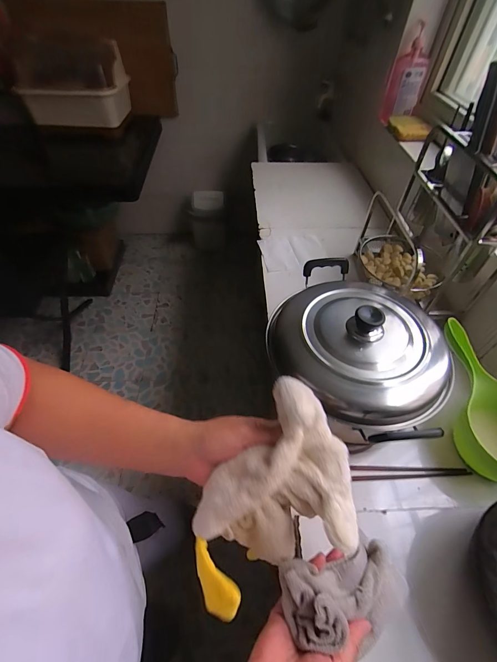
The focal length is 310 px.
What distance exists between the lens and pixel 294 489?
0.918 feet

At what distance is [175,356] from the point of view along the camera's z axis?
1589mm

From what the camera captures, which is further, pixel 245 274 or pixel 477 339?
pixel 245 274

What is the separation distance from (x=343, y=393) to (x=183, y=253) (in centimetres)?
188.8

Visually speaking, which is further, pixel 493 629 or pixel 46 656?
pixel 493 629

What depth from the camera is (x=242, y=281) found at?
200.6 cm

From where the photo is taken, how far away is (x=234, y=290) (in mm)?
1992

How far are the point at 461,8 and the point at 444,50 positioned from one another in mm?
89

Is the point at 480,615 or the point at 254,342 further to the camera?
the point at 254,342

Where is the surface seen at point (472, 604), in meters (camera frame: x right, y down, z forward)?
(0.271, 0.330, 0.376)

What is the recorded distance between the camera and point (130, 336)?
5.469ft

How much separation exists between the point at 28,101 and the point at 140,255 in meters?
0.904

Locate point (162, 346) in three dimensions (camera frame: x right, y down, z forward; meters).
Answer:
(-0.450, 0.080, 1.622)

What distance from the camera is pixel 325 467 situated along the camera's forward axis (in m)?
0.282

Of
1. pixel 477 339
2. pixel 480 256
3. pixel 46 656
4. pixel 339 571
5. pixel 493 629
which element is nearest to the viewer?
pixel 46 656

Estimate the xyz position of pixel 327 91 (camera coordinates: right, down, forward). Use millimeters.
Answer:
(344, -1042, 1355)

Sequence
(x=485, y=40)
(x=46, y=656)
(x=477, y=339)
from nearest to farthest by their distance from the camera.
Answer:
(x=46, y=656)
(x=477, y=339)
(x=485, y=40)

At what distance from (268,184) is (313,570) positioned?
136.7 centimetres

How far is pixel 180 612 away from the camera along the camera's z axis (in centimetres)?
95.5

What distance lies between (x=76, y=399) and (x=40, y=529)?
156 mm

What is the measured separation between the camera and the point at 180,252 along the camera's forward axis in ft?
7.001

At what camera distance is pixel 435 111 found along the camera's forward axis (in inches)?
41.12

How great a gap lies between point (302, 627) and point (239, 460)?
0.148m
